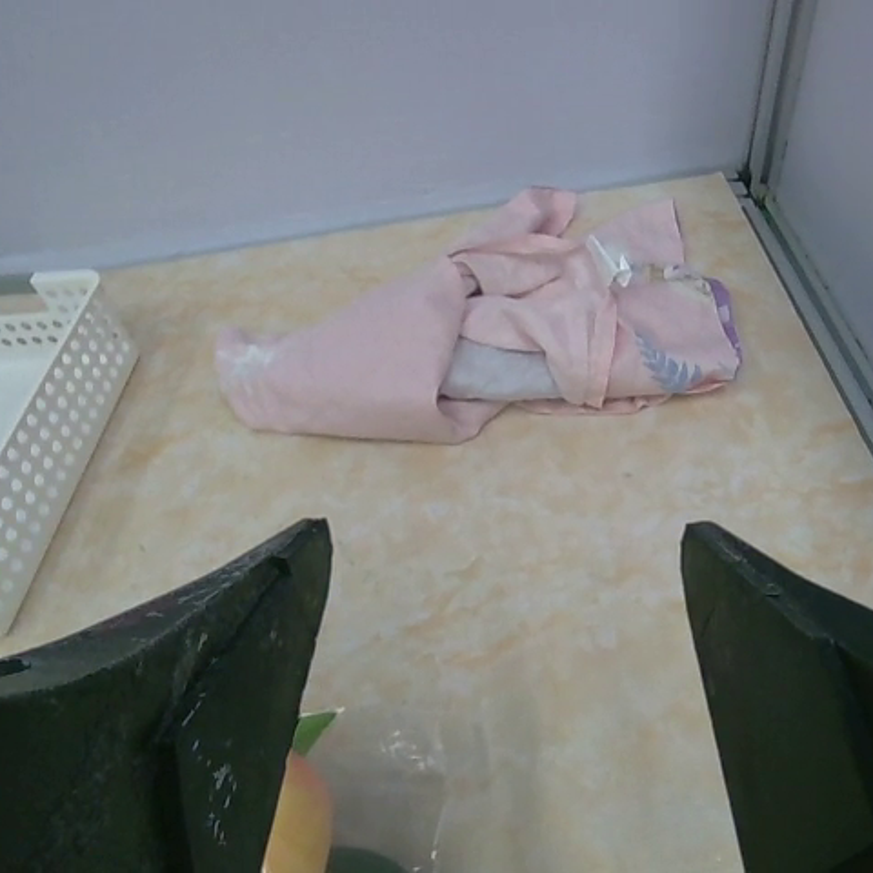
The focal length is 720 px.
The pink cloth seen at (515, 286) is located 0.45 m from the end effector's fingertips.
